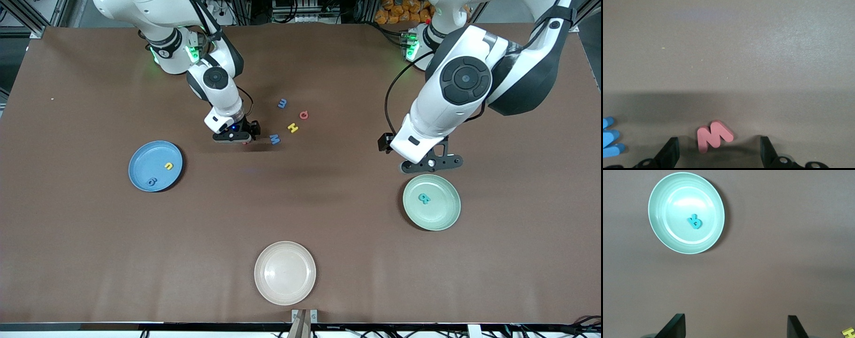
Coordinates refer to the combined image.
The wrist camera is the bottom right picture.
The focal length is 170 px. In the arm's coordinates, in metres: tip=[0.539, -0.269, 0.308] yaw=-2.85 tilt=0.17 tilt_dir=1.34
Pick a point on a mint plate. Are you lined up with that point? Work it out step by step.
Mint plate: at (659, 207)
Where the gripper would land: (753, 254)
Offset right in the picture: about -0.240 m
Offset up in the picture: about 0.128 m
Picture right, in the arm's axes = (cos(yaw), sin(yaw)) = (cos(-2.85), sin(-2.85)) = (-0.958, -0.287)
Picture up, in the arm's axes = (-sin(yaw), cos(yaw)) = (0.287, -0.958)
Move = offset right * picture right + offset up * picture up = -0.240 * (-0.958, -0.287) + 0.128 * (0.287, -0.958) = (0.267, -0.054) m
Goal = tip + move = (0.539, -0.269) + (0.267, -0.054) = (0.806, -0.323) m
Distance to move = sqrt(0.267^2 + (-0.054)^2) = 0.272 m
Lined up (within 0.02 m)? 0.272 >= 0.02, so no
